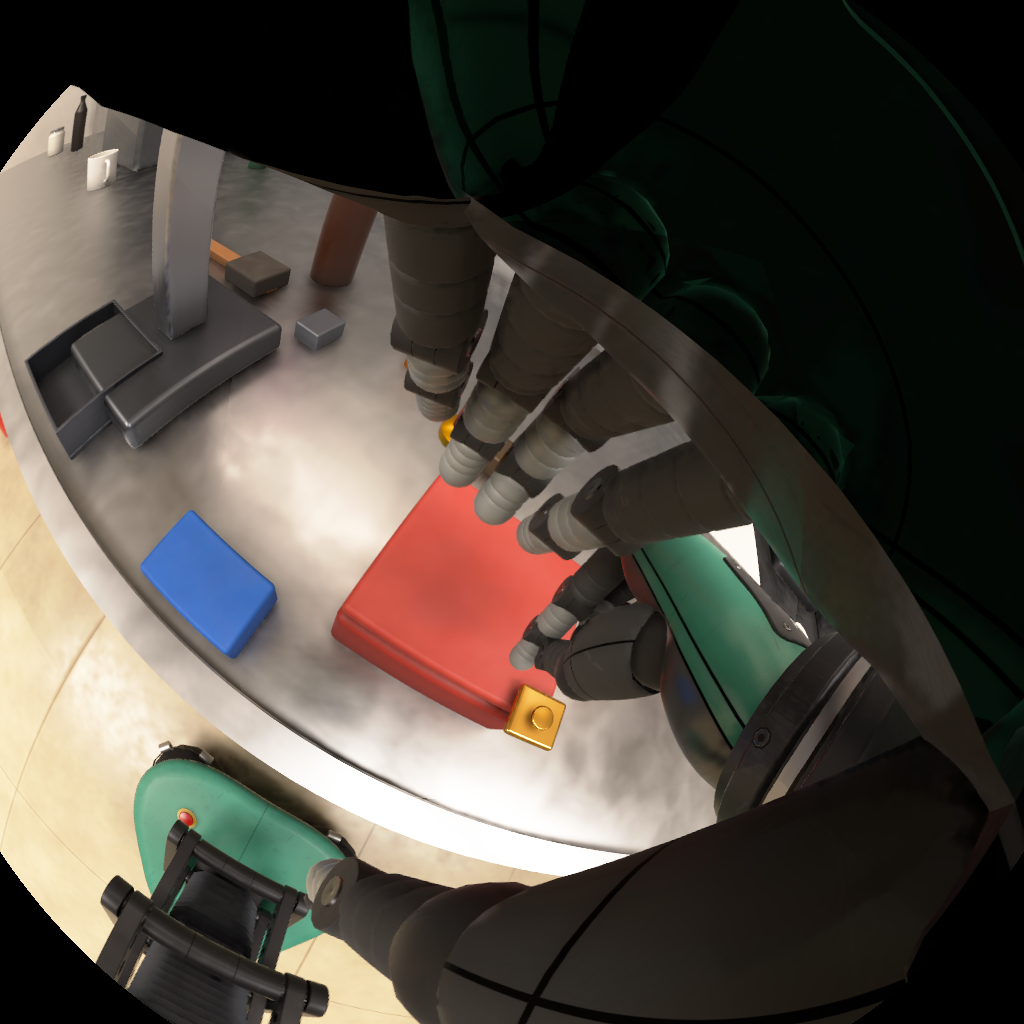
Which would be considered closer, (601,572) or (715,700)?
(715,700)

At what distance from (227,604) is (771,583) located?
934 mm

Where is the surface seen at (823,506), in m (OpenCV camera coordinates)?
(0.018, 0.000, 0.016)

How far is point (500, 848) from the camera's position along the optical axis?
19.7cm

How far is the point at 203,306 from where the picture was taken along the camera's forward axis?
0.234 meters

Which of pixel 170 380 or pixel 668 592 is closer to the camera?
pixel 668 592

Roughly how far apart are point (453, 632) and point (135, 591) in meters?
0.238

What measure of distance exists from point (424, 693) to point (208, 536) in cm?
19.1

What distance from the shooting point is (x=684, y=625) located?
8.0cm

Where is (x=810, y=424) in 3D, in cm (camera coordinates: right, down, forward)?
(3.9, -1.2, 3.7)

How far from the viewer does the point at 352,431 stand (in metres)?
0.335

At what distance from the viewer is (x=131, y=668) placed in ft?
1.862

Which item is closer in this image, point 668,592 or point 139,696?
point 668,592

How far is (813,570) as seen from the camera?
0.023m

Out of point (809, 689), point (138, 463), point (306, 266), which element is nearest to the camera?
point (809, 689)

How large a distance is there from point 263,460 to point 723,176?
1.134ft

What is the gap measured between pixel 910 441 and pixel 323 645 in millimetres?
301

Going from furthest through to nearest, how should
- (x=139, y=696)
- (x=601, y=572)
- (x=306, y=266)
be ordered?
(x=139, y=696), (x=306, y=266), (x=601, y=572)

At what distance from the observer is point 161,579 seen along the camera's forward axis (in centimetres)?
16.1

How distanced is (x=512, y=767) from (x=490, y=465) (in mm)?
292

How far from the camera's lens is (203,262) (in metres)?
0.196

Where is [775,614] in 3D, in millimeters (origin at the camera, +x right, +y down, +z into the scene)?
(65, 25, 73)

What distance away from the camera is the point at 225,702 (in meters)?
0.163
